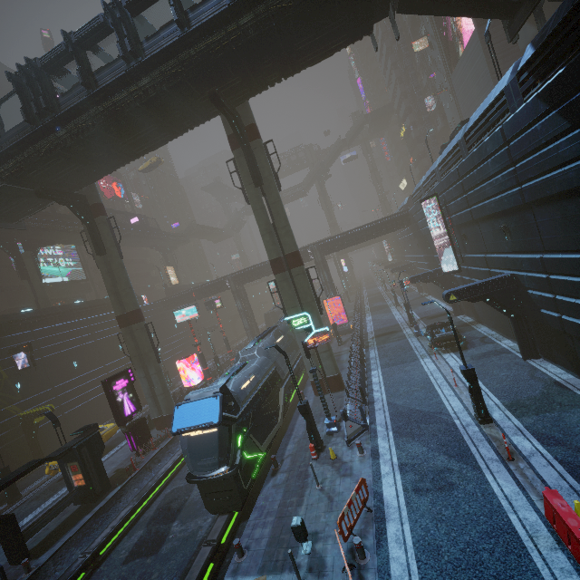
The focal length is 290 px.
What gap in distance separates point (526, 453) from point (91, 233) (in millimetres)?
28979

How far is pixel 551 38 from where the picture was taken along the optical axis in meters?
9.47

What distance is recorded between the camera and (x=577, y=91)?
8766mm

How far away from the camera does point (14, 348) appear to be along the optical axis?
25.7 meters

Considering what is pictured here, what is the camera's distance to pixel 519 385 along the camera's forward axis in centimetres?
1414

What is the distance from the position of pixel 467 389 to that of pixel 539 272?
6.74 m

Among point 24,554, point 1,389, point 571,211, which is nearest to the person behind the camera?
point 571,211

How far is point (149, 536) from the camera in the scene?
46.0ft

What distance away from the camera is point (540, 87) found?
10.6 meters

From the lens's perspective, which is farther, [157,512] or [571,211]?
[157,512]

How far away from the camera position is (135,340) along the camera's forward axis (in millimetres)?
24031

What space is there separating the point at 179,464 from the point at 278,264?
49.4 ft

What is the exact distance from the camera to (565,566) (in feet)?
22.5

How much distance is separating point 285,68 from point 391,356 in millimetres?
21129

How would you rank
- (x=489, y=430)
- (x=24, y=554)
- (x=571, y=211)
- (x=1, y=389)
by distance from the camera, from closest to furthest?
(x=571, y=211)
(x=489, y=430)
(x=24, y=554)
(x=1, y=389)

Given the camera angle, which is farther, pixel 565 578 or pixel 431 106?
pixel 431 106

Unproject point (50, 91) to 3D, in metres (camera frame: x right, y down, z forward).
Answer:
(-13.38, -11.10, 16.19)

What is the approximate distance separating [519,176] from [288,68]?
13563 millimetres

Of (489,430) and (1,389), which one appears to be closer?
(489,430)

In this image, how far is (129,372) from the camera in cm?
2181

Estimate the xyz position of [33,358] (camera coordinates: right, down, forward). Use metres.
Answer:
(-22.70, 6.07, 25.72)

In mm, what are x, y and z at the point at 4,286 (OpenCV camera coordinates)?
(-37373, -415, 37906)

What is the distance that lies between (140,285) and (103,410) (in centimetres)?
3116
